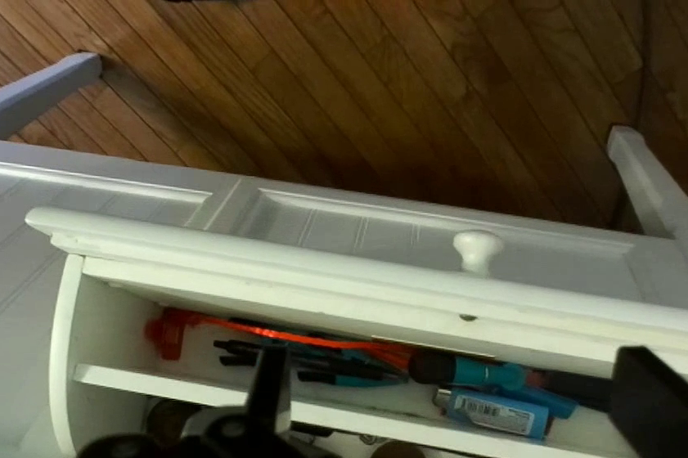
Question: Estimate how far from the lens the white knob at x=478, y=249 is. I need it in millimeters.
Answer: Roughly 338 mm.

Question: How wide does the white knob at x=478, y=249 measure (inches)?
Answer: Roughly 0.9 in.

